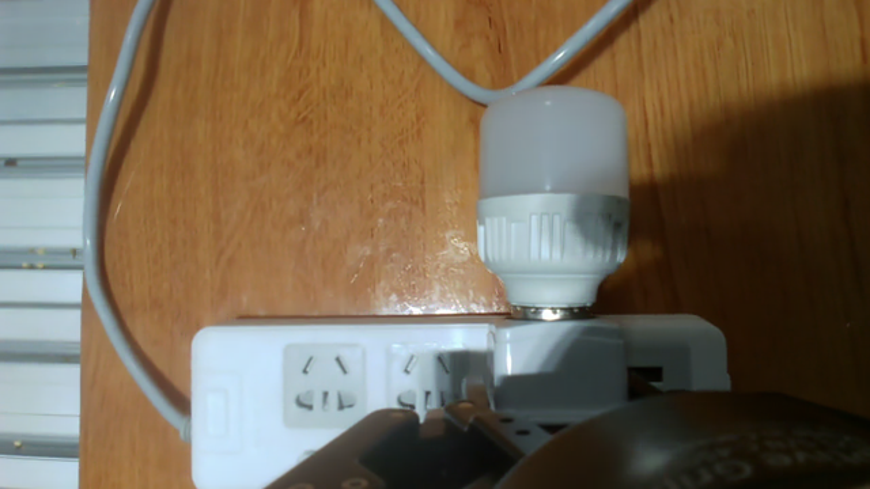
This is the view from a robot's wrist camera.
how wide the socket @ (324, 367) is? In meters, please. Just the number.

0.033

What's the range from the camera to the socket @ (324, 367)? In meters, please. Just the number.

0.249

